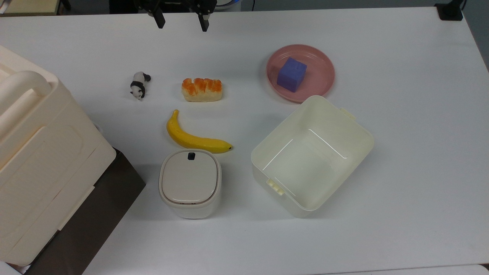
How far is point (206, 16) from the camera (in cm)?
61.8
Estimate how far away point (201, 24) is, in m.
0.627
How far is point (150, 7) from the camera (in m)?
0.621
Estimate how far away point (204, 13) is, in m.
0.607
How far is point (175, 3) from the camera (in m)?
0.601
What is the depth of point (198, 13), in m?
0.605
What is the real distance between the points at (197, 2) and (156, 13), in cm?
8.7
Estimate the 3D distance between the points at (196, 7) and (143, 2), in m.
0.109
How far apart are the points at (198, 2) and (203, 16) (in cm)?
2.4
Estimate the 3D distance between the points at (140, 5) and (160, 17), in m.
0.045
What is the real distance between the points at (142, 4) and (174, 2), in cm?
6.8
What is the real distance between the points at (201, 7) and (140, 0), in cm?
11.4
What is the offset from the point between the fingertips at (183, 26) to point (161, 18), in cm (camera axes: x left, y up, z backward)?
4.2, 1.6, 0.0
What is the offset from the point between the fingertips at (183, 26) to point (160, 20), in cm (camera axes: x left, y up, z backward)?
4.4, 1.1, 0.3
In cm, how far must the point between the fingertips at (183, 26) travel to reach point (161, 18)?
4.6
